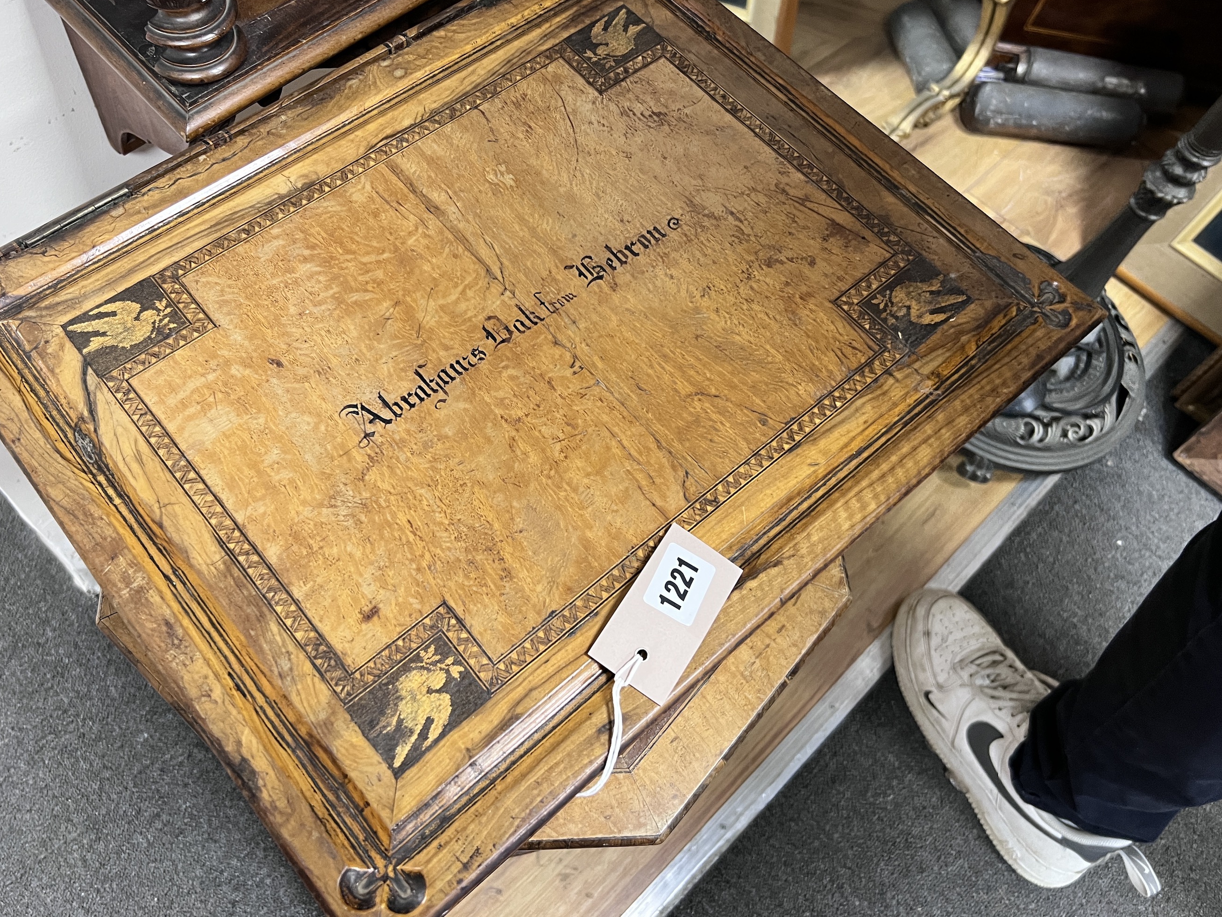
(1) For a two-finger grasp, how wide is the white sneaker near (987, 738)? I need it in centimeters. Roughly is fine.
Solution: about 10 cm
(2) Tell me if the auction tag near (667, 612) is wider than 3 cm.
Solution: yes
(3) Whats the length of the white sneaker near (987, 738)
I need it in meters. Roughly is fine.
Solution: about 0.29 m
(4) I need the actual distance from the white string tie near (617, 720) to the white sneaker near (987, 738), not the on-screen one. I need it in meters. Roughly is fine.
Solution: about 0.48 m
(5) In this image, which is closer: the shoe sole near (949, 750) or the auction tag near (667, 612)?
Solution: the auction tag
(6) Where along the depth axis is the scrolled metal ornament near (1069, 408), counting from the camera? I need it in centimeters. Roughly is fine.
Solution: about 115 cm
